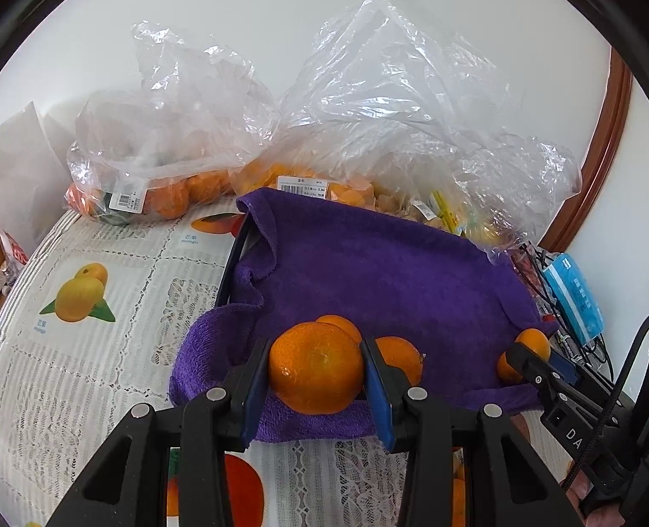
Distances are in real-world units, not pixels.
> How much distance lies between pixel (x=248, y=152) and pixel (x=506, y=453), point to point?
19.9 centimetres
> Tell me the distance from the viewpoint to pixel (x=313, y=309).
20.3 centimetres
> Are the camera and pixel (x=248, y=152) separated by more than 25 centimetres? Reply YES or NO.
NO
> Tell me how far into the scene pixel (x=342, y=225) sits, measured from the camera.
27.9 centimetres
